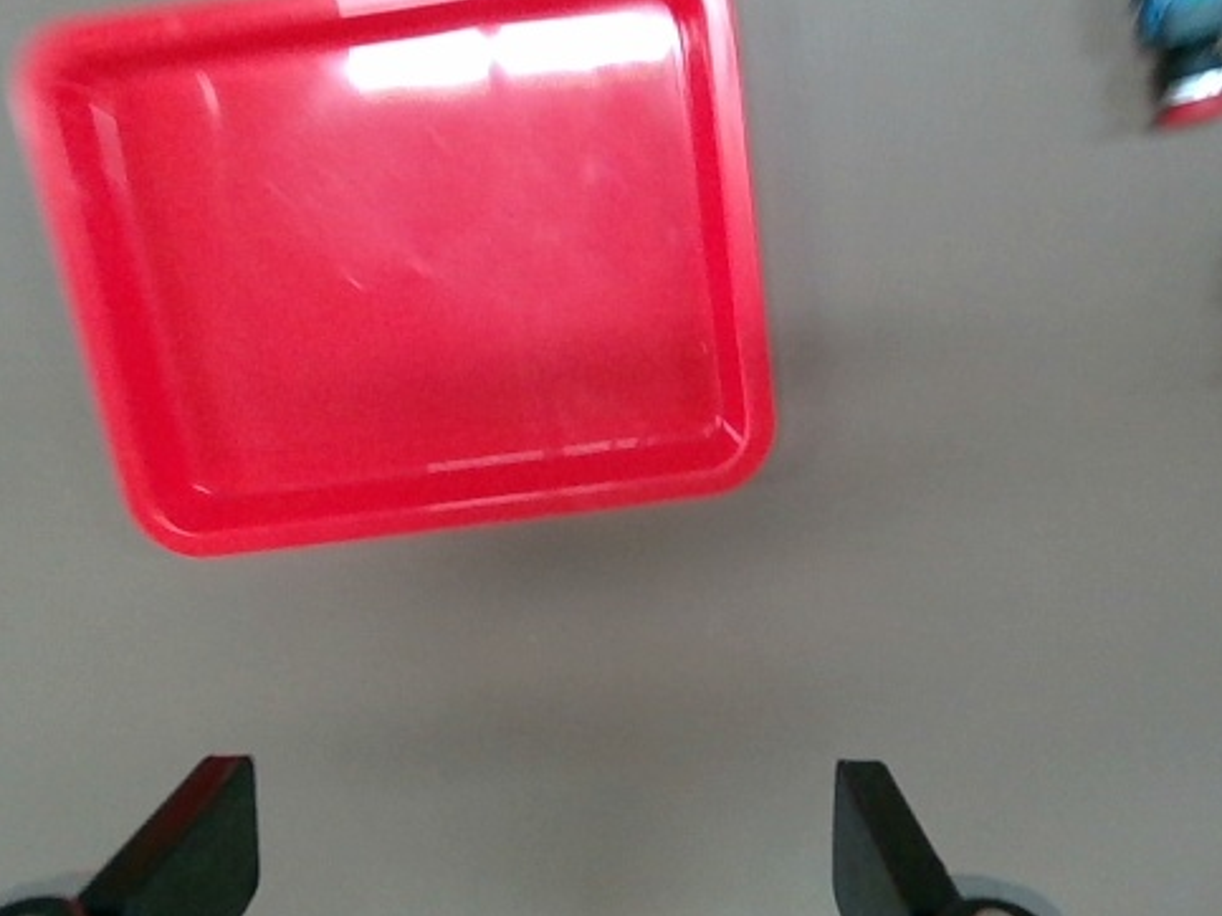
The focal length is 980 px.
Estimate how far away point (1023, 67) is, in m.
0.47
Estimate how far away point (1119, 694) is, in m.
0.57
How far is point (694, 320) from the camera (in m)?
0.51
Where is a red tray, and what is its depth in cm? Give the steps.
Position in the image: (401, 246)
Edges: (70, 297), (754, 203)
Size in the image = sqrt((754 - 70)^2 + (297 - 203)^2) = 690 px
True size ≈ 33.1 cm
Depth = focal length * true size / size in the image = 980 * 33.1 / 690 = 47.0 cm
